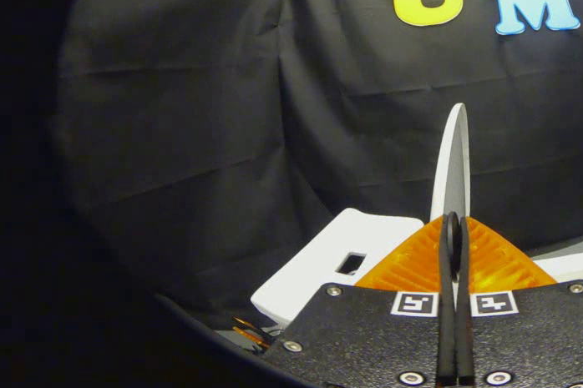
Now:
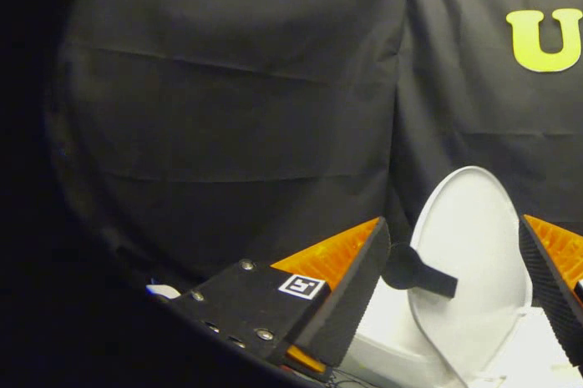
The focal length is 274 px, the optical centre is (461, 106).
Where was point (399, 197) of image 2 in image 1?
[301, 172]
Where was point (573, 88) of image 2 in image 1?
[457, 40]
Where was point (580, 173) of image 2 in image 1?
[474, 123]
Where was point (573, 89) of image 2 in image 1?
[457, 41]
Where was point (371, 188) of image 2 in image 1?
[272, 168]
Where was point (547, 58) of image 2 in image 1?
[429, 12]
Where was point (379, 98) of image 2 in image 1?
[264, 74]
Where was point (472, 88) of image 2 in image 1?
[353, 50]
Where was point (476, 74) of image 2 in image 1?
[356, 36]
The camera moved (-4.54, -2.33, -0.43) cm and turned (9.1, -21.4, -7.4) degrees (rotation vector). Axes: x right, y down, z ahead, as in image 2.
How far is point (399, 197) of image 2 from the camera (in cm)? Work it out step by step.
In image 1: (301, 172)
Lens distortion: too large to triangulate
Depth ≈ 111.9 cm
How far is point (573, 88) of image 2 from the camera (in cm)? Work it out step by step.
In image 1: (457, 40)
Lens distortion: too large to triangulate
Depth ≈ 99.7 cm
